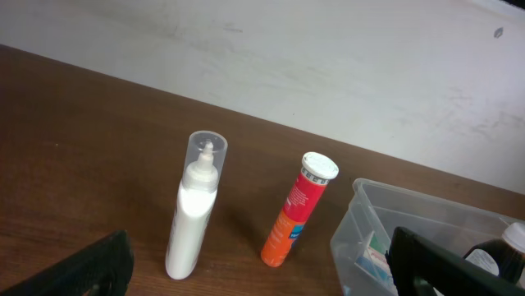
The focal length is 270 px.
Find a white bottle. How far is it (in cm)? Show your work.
Pixel: (208, 144)
Edge pixels: (177, 202), (211, 209)
Apparent span = sqrt((211 - 177)**2 + (209 - 202)**2) = 35 px
True span ~ 2.6 cm
Distance from the camera = focal length * true span / apparent span = 270 * 2.6 / 35 = 20.1 cm
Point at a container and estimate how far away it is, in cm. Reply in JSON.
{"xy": [387, 206], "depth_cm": 32.7}
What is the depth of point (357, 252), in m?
0.288
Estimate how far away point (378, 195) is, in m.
0.318
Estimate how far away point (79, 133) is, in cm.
37.7
